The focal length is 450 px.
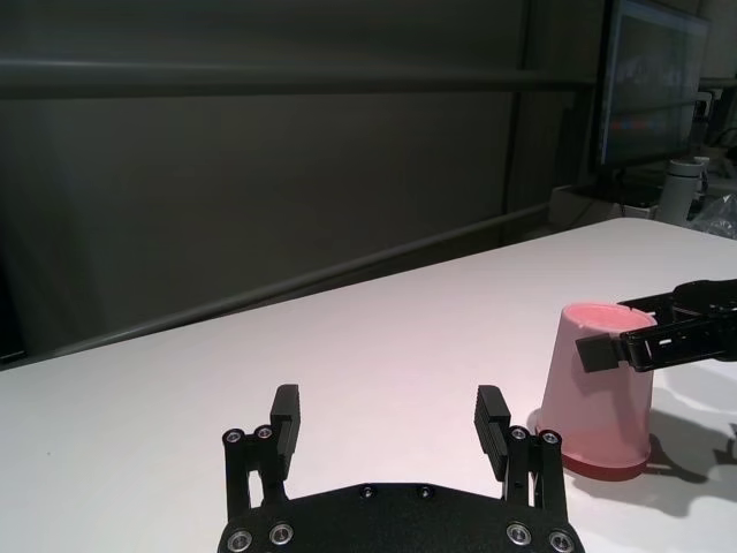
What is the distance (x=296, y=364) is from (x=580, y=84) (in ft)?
4.098

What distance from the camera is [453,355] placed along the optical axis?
15.55 inches

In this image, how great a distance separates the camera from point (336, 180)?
1047 millimetres

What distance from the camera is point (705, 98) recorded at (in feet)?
5.612

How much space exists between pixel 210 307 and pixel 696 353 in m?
0.661

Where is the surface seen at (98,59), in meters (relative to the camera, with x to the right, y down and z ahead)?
(-0.311, -0.253, 0.523)

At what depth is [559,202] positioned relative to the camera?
4.210 ft

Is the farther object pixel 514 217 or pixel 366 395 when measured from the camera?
pixel 514 217

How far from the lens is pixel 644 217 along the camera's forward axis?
1.107 m

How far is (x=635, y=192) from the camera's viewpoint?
1244 mm

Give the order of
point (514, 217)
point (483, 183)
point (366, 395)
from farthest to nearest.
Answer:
point (483, 183) → point (514, 217) → point (366, 395)

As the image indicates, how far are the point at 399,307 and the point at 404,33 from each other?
0.840 metres

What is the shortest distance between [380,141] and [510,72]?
1.101ft

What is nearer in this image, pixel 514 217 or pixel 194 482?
pixel 194 482

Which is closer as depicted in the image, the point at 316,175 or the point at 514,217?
the point at 316,175

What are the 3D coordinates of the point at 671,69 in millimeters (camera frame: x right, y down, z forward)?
(814, -546, 1183)

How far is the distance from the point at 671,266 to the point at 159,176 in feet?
2.650

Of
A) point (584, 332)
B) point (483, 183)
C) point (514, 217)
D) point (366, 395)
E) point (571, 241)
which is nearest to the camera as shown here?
point (584, 332)

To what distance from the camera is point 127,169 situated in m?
0.754

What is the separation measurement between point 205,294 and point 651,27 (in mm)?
1172

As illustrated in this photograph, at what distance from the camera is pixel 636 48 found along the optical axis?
100.6cm

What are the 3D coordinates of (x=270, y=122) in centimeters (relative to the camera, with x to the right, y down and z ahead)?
(-18.8, -30.5, 89.6)

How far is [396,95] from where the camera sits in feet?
3.580
